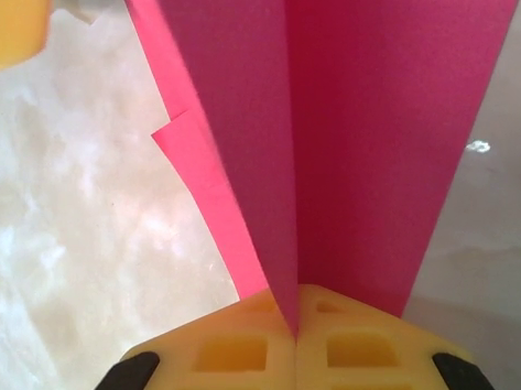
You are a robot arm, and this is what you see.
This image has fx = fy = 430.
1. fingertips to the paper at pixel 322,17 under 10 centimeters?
Yep
